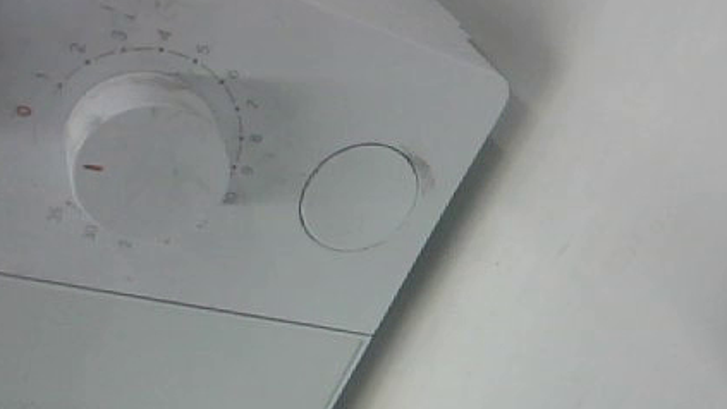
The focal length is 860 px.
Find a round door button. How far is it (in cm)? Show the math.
Location: (366, 195)
Endpoints: (302, 219), (416, 176)
Apparent span = sqrt((416 - 302)^2 + (219 - 176)^2) = 122 px
Actual span ≈ 3.4 cm
Depth = focal length * actual span / apparent span = 860 * 3.4 / 122 = 24.0 cm
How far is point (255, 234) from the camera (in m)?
0.235
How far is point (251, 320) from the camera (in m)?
0.253
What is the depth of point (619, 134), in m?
0.219
